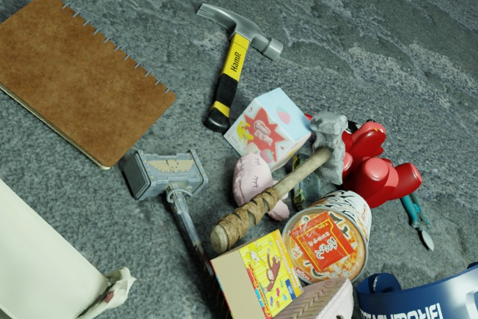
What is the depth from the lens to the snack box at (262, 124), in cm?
104.5
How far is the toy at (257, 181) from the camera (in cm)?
98.7
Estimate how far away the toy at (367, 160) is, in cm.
115.4
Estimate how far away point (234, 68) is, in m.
1.134
